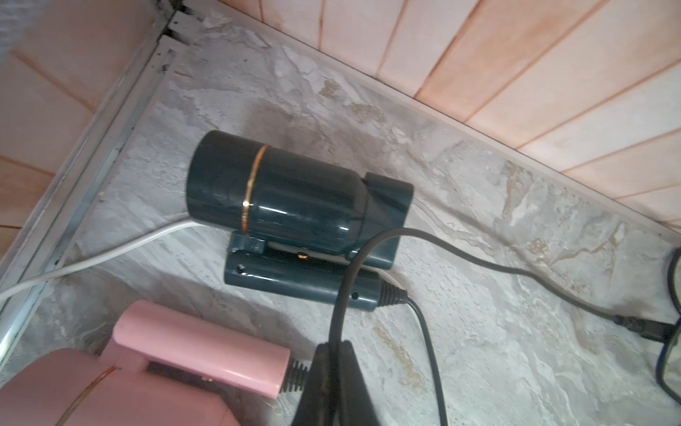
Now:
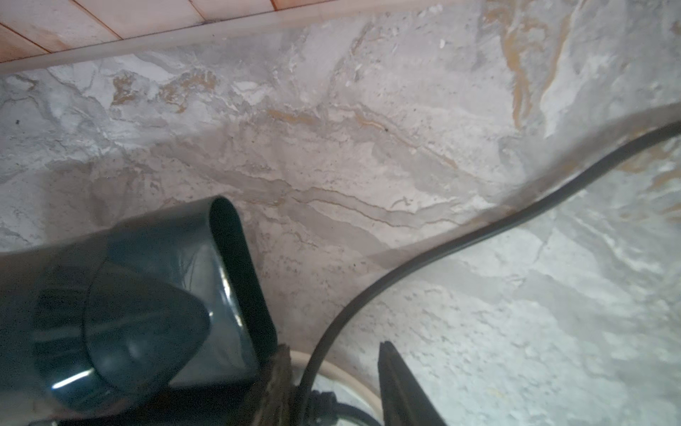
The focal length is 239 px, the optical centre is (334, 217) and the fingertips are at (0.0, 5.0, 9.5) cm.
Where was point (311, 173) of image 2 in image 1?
[416, 190]
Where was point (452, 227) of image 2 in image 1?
[467, 244]
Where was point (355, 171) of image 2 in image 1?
[436, 200]
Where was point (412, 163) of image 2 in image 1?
[460, 209]
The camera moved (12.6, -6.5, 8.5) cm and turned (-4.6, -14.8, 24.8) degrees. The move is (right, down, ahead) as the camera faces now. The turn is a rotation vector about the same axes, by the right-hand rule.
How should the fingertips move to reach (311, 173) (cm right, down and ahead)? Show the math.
In image 1: (416, 190)
Lens distortion: small
With the camera's turn undone = (416, 190) rotated by (4.6, 14.8, -24.8) degrees = (466, 115)
Parallax in x = 466 - 311 = 155 px
Pixels from centre = 466 - 334 = 132 px
Depth = (focal length * move right - pixels from centre * move ahead) / parallax = (239 * 12.6 - 132 * 8.5) / 155 = (3011.4 - 1122) / 155 = 1889.4 / 155 = 12.2 cm
Right of the camera = (x - centre x) * depth / focal length = (311 - 334) * 12.2 / 239 = -1.2 cm
Down from the camera = (y - centre y) * depth / focal length = (173 - 217) * 12.2 / 239 = -2.2 cm
From the fingertips = (right, down, depth) - fingertips = (-1.2, -2.2, 12.2) - (0.0, 5.0, 9.5) = (-1.2, -7.2, 2.7) cm
If I closed now, would that point be between the fingertips? no
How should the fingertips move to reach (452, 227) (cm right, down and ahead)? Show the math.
In image 1: (467, 244)
Lens distortion: small
With the camera's turn undone = (467, 244) rotated by (4.6, 14.8, -24.8) degrees = (557, 143)
Parallax in x = 557 - 452 = 105 px
Pixels from centre = 557 - 334 = 223 px
Depth = (focal length * move right - pixels from centre * move ahead) / parallax = (239 * 12.6 - 223 * 8.5) / 105 = (3011.4 - 1895.5) / 105 = 1115.9 / 105 = 10.6 cm
Right of the camera = (x - centre x) * depth / focal length = (452 - 334) * 10.6 / 239 = 5.2 cm
Down from the camera = (y - centre y) * depth / focal length = (227 - 217) * 10.6 / 239 = 0.4 cm
From the fingertips = (right, down, depth) - fingertips = (5.2, 0.4, 10.6) - (0.0, 5.0, 9.5) = (5.2, -4.6, 1.1) cm
If I closed now, would that point be between the fingertips? no
